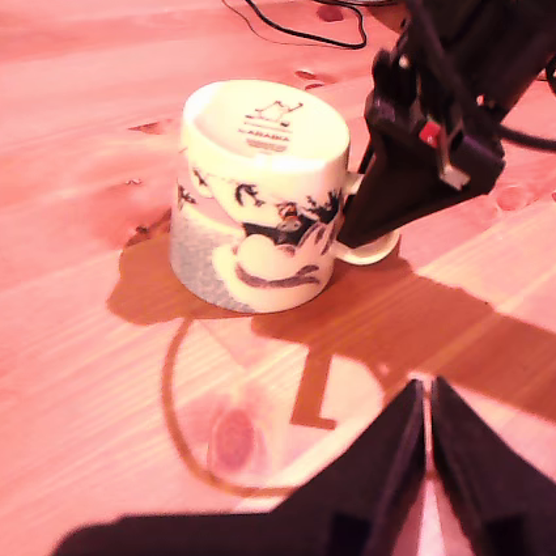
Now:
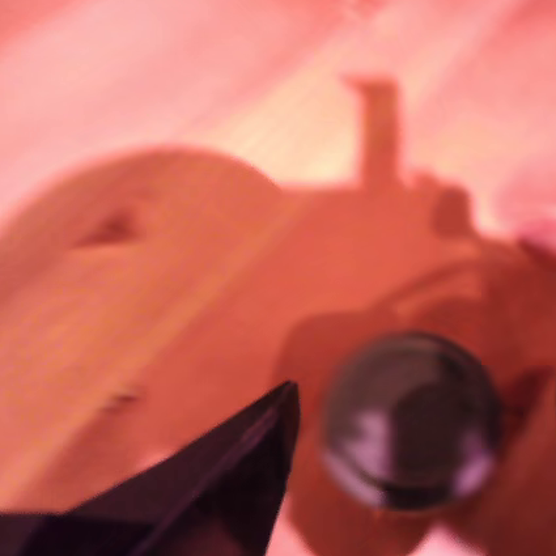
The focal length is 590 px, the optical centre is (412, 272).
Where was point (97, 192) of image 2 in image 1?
[152, 121]
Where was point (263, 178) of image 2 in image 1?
hidden
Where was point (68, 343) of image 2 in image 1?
[121, 165]
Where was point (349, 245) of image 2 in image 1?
hidden
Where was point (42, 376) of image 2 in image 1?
[105, 171]
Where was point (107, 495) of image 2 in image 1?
on the gripper
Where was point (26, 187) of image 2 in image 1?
[117, 109]
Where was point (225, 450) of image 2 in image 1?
on the gripper
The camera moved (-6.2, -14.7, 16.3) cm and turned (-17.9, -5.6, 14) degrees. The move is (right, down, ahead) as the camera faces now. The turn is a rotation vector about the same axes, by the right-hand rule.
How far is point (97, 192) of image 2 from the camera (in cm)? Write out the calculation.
Match in image 1: (152, 121)
Lens distortion: small
With the camera's turn undone = (152, 121) rotated by (17.9, 5.6, -14) degrees = (138, -15)
Shift in y = -15 - 192 = -207 px
Pixels from centre = -15 - 272 = -287 px
Depth = (focal length · move down - pixels from centre · move ahead) / shift = (590 · (-14.7) - (-287) · 16.3) / (-207) = (-8673 - (-4678.1)) / (-207) = -3994.9 / (-207) = 19.3 cm
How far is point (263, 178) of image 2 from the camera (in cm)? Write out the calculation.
Match in image 1: hidden, so can't triangulate
Depth ≈ 19.9 cm
